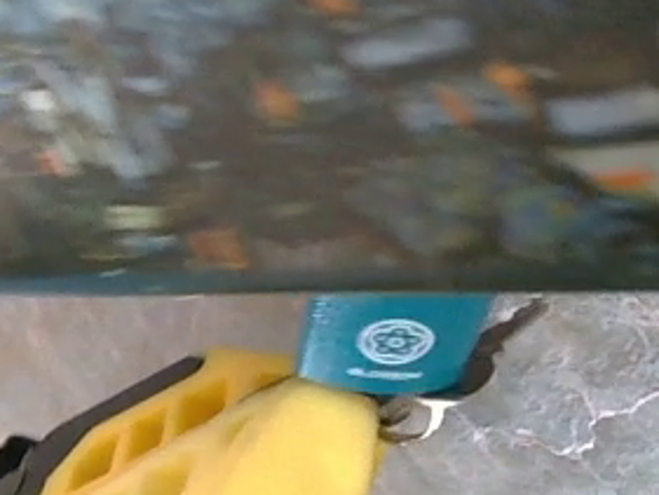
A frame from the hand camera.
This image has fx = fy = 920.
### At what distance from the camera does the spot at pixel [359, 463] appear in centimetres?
14.1

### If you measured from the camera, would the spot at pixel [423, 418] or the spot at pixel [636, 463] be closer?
spot at pixel [423, 418]

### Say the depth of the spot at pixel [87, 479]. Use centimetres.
17.0

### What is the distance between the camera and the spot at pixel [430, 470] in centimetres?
21.8

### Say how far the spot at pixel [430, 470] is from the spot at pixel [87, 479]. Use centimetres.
8.2

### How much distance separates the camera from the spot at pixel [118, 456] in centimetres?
16.5

